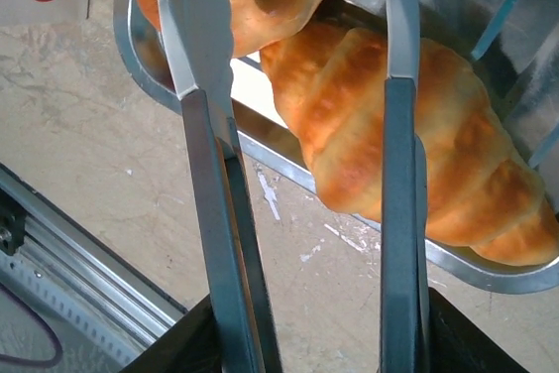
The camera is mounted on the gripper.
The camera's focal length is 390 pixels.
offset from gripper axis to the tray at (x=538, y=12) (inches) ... 3.1 right, 2.4 up
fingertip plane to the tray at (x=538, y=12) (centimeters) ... 8.6
